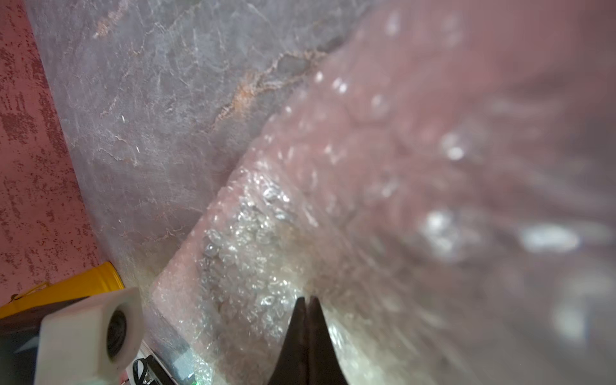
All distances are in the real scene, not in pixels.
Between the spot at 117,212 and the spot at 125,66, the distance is 182 millimetres.
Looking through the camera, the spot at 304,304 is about 87 millimetres away.
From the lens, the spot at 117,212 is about 273 millimetres away.
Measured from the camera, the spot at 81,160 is 307 millimetres away.
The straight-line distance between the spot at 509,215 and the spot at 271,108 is 95 millimetres.
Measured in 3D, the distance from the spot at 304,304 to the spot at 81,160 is 395 millimetres.
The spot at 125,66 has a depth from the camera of 171 millimetres.
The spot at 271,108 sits 102 millimetres from the camera.
